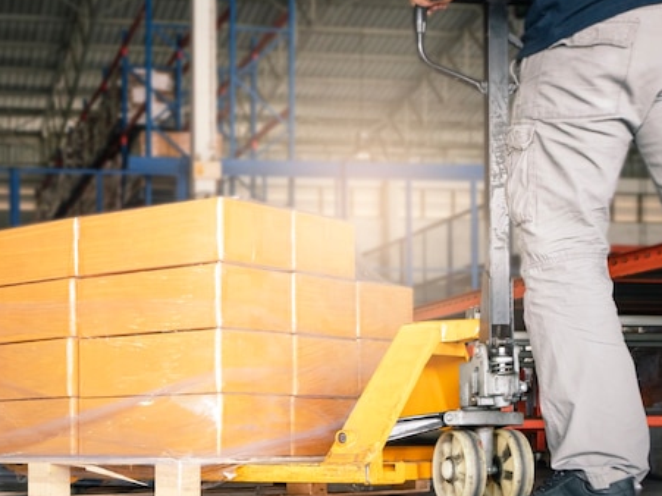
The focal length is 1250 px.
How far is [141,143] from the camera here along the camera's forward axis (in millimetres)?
14575

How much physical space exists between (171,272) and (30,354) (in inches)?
27.1

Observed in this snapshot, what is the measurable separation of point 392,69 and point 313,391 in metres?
23.6

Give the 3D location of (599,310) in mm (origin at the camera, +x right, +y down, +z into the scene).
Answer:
(600, 140, 2766)

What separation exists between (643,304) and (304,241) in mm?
2572

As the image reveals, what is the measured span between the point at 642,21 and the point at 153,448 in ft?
6.57

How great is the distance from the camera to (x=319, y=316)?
4140 millimetres

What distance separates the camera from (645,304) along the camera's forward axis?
6.09 meters

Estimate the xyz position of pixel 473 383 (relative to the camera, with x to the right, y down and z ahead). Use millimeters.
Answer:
(383, 365, 3344)

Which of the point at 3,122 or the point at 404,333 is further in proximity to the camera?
the point at 3,122

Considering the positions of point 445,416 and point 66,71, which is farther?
point 66,71

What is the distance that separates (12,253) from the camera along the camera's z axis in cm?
438

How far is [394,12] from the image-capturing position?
2373cm

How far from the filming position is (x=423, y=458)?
403 centimetres

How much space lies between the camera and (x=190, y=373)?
3805 millimetres

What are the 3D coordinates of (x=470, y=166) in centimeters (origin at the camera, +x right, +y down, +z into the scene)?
(157, -92, 1399)

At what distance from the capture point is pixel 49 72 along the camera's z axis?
2725cm

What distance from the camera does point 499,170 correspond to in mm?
3200

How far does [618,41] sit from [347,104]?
1068 inches

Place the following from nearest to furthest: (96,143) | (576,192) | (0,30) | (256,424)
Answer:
1. (576,192)
2. (256,424)
3. (96,143)
4. (0,30)

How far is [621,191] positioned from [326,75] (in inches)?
332

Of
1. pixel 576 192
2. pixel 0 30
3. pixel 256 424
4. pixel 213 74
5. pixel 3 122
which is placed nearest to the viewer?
pixel 576 192

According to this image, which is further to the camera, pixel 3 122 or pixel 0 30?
pixel 3 122
